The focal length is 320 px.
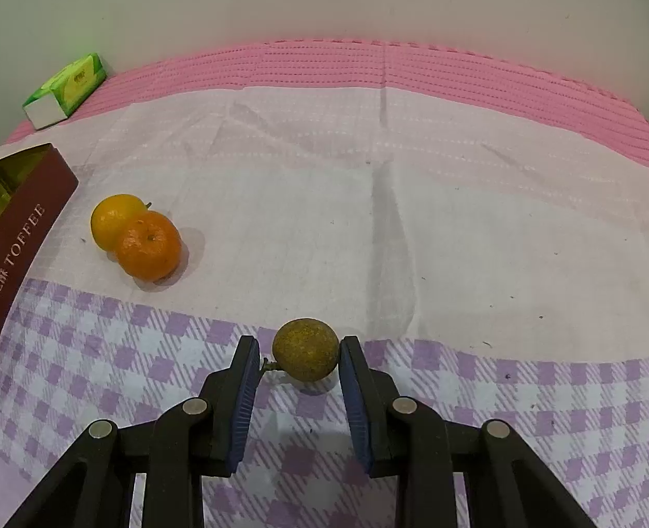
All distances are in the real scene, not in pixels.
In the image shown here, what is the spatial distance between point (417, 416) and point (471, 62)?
402mm

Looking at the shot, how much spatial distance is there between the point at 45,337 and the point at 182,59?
412 mm

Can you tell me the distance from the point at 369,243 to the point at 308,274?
0.037 m

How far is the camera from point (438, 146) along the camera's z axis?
216 mm

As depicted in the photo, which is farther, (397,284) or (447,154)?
(447,154)

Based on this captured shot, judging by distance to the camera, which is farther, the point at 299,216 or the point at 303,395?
the point at 299,216

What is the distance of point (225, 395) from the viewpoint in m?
0.081

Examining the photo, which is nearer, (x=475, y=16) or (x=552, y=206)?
(x=552, y=206)

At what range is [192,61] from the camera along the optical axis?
0.350 metres

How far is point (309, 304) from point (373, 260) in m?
0.040

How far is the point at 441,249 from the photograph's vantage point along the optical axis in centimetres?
16.7

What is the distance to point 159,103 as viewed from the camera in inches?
11.33

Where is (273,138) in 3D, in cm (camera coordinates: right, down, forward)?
(-3.7, -9.6, 22.7)

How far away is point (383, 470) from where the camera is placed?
66 mm

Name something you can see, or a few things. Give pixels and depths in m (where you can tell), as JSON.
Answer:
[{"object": "cloth", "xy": [403, 202], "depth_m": 0.184}, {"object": "tin", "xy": [2, 274]}]

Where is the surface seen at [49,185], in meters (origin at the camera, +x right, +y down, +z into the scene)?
(-0.232, -0.068, 0.191)

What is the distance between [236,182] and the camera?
20.3cm

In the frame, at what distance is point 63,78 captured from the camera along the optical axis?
0.965 ft
